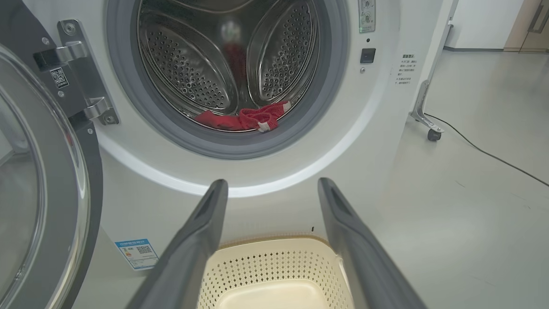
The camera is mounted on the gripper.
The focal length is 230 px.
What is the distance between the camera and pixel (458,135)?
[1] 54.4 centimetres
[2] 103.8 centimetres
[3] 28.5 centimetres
[2] 103.8 centimetres
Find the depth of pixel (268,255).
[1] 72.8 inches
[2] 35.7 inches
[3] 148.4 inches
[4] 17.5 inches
[4] 17.5 inches
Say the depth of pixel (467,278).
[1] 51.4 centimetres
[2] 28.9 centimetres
[1] 51.4 centimetres
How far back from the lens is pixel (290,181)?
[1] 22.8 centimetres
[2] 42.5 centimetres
[2] 42.5 centimetres
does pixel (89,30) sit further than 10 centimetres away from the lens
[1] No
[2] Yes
[2] Yes
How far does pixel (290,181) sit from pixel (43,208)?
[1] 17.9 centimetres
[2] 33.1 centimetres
[2] 33.1 centimetres
